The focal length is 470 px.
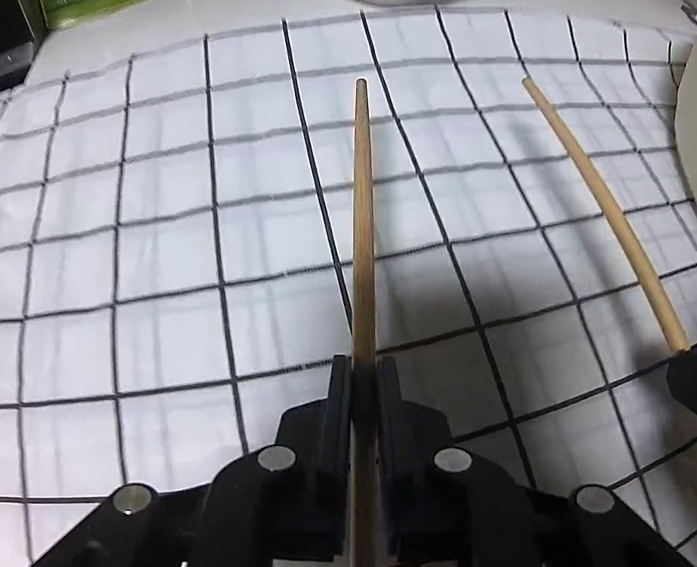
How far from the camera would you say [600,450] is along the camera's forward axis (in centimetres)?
14.9

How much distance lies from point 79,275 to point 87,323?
0.024m

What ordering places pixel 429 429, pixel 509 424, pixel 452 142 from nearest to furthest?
pixel 429 429 < pixel 509 424 < pixel 452 142

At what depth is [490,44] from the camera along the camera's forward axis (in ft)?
0.807

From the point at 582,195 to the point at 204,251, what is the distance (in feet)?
0.590

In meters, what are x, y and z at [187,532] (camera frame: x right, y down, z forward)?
(-0.029, 0.044, 0.070)

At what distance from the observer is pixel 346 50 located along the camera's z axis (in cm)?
23.6

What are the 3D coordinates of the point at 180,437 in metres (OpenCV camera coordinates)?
(-0.059, 0.055, 0.150)

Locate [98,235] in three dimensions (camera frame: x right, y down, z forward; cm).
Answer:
(-11.3, -2.0, 18.6)

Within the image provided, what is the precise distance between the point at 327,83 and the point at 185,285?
130mm

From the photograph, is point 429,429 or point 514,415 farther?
point 514,415

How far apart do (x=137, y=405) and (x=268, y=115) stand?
0.492ft

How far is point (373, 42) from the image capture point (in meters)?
0.239

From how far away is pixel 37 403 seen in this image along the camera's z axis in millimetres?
150

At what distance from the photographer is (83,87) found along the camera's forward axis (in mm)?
221

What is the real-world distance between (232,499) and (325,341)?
10.3 cm

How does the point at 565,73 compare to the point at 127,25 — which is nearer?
the point at 565,73

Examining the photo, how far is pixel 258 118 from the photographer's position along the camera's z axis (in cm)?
21.8

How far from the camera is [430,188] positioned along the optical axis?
203 mm

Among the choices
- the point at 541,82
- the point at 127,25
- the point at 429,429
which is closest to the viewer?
the point at 429,429

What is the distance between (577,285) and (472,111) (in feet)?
0.358

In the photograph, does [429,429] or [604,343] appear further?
[604,343]

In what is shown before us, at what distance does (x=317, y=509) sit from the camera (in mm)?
70
